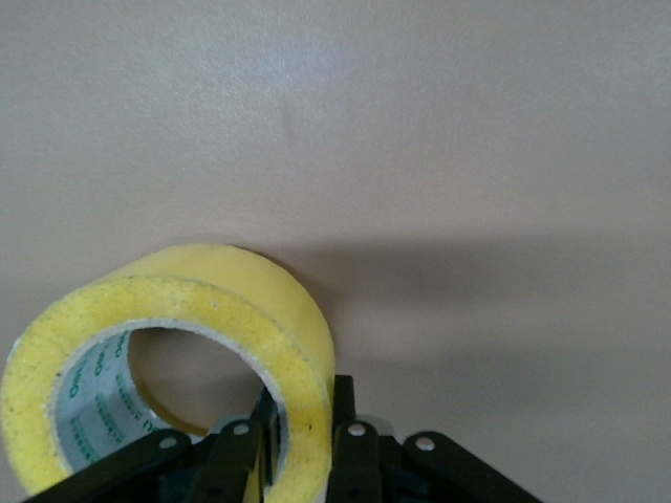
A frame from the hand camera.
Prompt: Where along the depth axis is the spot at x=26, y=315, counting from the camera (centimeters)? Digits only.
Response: 18.6

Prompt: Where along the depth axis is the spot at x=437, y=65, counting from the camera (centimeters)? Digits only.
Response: 16.4

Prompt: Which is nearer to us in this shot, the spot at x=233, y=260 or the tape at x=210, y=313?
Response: tape at x=210, y=313

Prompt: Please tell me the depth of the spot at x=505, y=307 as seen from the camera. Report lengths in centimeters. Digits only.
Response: 18.2

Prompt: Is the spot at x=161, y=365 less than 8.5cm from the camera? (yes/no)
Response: no

